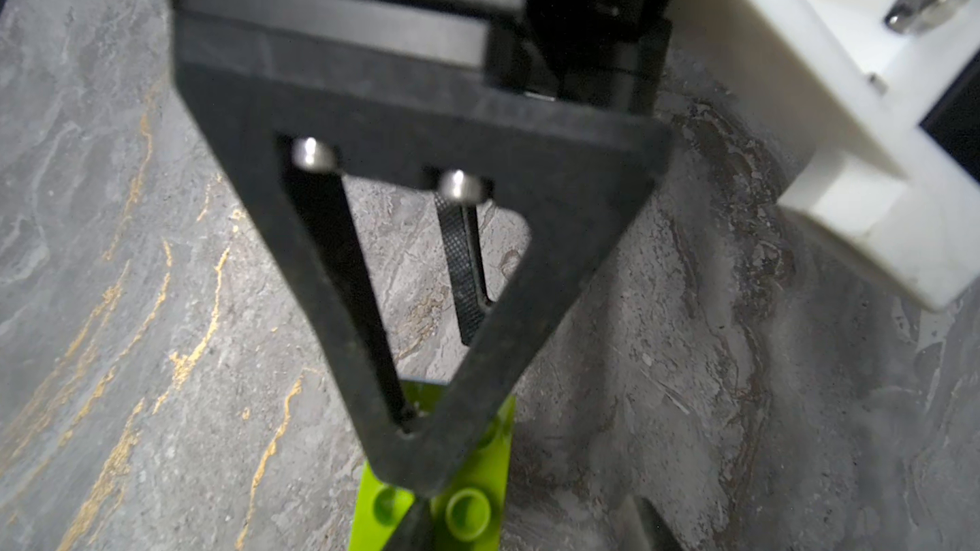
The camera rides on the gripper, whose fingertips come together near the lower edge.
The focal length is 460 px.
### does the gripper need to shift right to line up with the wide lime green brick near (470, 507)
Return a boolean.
false

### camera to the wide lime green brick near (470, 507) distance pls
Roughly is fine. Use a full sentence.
The camera is separated from the wide lime green brick near (470, 507) by 0.09 metres.

